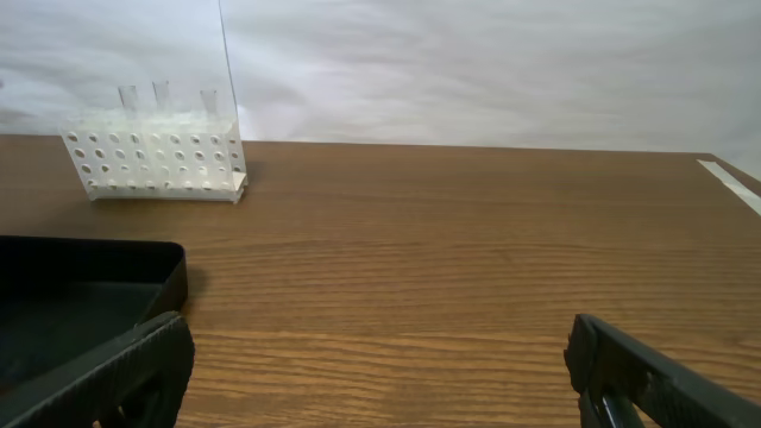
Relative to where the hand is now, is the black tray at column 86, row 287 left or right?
Left.
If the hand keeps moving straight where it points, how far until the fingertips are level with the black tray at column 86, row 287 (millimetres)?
About 162 mm.
